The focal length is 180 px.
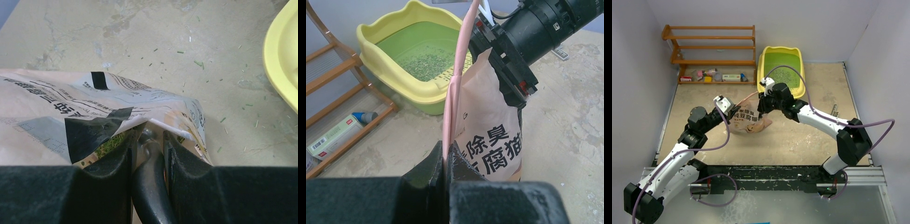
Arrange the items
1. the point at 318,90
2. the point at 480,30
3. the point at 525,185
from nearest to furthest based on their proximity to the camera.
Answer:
the point at 525,185
the point at 480,30
the point at 318,90

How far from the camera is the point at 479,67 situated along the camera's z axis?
0.520 feet

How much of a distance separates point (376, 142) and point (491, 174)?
0.344 m

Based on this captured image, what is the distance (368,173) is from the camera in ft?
1.312

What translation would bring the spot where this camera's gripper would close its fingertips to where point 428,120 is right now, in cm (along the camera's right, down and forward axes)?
(-6.5, -0.7, 31.7)

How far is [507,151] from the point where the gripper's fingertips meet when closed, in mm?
76

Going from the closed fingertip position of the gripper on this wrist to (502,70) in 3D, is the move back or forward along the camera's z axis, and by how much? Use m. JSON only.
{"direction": "forward", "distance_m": 0.043}

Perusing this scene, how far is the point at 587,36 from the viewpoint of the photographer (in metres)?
0.580

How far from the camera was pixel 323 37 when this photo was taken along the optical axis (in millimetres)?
468

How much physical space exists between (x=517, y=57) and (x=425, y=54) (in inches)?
20.04

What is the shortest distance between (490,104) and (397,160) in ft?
1.028

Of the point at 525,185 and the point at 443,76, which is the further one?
the point at 443,76

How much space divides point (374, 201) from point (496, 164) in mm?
175

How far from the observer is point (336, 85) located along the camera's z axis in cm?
54.2

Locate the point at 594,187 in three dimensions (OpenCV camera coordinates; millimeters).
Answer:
(246, 133, 323)

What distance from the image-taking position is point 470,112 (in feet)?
0.534

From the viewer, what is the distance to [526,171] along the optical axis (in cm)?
35.6

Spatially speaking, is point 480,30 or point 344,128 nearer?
point 480,30

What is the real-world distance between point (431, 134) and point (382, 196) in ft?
1.349

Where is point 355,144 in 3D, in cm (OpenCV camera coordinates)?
(-25.6, 7.8, 44.9)

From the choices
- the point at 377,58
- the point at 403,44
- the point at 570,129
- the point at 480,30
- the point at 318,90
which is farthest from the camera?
the point at 403,44

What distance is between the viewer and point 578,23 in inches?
6.79

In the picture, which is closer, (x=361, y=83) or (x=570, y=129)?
(x=570, y=129)

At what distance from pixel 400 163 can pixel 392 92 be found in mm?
236

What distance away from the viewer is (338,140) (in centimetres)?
40.7

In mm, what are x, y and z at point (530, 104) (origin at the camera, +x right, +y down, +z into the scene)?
(183, -24, 452)

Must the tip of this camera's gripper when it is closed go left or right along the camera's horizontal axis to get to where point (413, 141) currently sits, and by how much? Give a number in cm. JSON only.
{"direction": "left", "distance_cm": 9.8}
